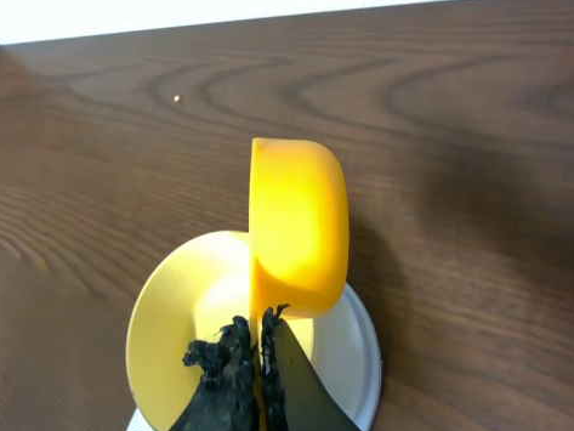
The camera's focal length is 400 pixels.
viewer distance to point [272, 164] - 13 cm.
point [418, 75] camera depth - 34 cm.
point [113, 362] vs point [490, 181] closest - Point [490, 181].
point [55, 350] distance from viewpoint - 35 cm.
point [455, 219] z distance from camera - 28 cm.
distance from camera to point [210, 299] - 26 cm.
distance point [210, 299] to point [418, 75] - 25 cm.
